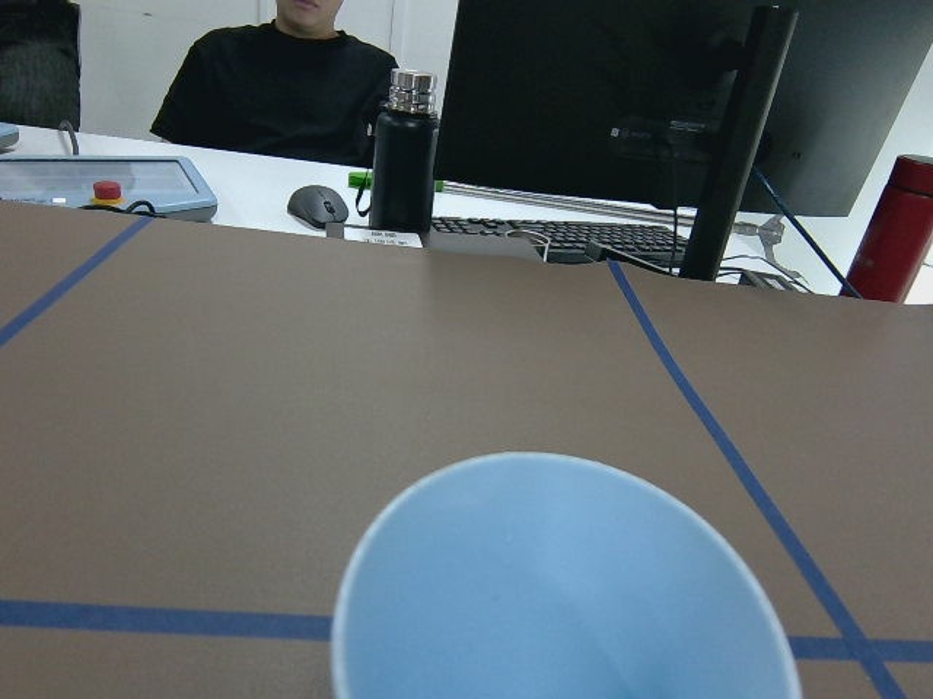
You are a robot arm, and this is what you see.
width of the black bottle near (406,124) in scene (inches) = 2.4
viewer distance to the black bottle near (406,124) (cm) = 67.5
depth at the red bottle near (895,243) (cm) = 68.4
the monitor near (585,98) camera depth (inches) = 25.6
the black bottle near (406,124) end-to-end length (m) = 0.159
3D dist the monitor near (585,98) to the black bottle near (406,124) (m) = 0.178
